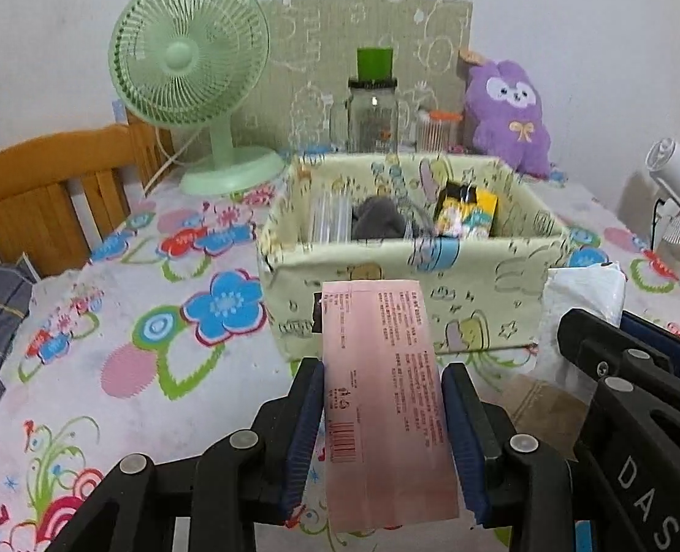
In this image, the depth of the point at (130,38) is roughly 34.7 cm.
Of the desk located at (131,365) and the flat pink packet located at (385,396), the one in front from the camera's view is the flat pink packet.
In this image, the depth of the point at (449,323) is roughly 23.9 cm.
